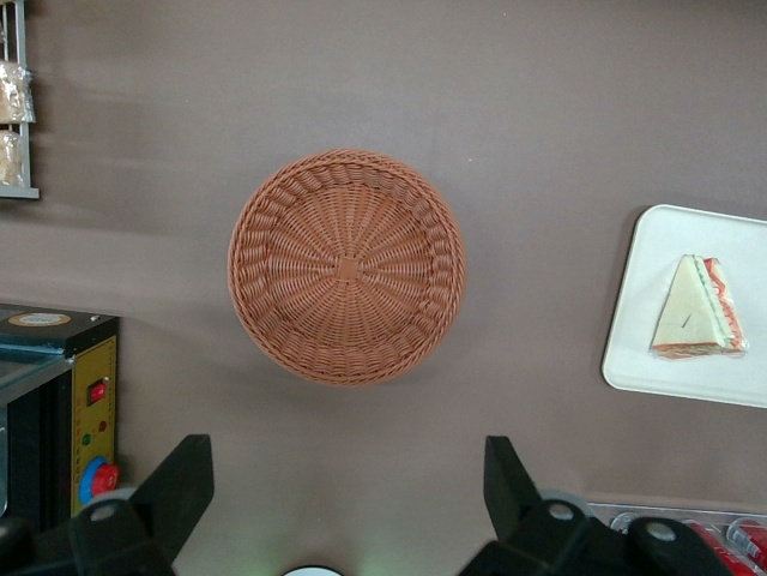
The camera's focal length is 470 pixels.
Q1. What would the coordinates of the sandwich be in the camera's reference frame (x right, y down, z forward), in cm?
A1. (39.7, 3.9, 58.6)

